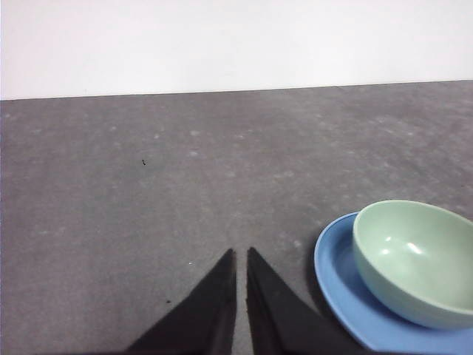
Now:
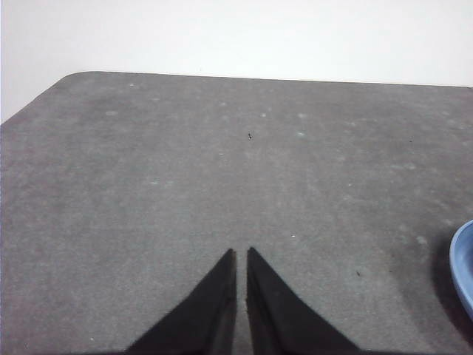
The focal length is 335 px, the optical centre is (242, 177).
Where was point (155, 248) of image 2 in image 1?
[52, 306]
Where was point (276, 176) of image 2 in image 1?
[172, 203]
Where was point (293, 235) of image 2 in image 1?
[190, 262]
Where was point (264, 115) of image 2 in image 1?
[157, 137]
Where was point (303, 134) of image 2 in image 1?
[196, 154]
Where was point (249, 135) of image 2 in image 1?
[143, 162]
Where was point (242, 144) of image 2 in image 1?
[136, 173]
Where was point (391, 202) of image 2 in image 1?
[273, 212]
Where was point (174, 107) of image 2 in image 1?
[60, 138]
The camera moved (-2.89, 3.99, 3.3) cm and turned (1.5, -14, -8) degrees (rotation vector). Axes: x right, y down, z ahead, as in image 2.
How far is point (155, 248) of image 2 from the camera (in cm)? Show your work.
Same point in image 1: (52, 306)
Lens distortion: small
Corrected for the turn = (52, 306) rotated by (-1.5, 14, 8) degrees = (133, 282)
Parallax in y = 282 - 248 = 34 px
Pixels from centre = 282 - 177 = 105 px
Depth = (focal length × move down - pixels from centre × move ahead) / parallax = (335 × 3.99 - 105 × 3.3) / 34 = (1336.65 - 346.5) / 34 = 990.15 / 34 = 29.1 cm
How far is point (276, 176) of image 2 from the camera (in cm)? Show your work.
Same point in image 1: (172, 203)
Lens distortion: small
Corrected for the turn = (172, 203) rotated by (-1.5, 14, 8) degrees = (251, 207)
Parallax in y = 207 - 176 = 31 px
Pixels from centre = 207 - 177 = 30 px
Depth = (focal length × move down - pixels from centre × move ahead) / parallax = (335 × 3.99 - 30 × 3.3) / 31 = (1336.65 - 99) / 31 = 1237.65 / 31 = 39.9 cm
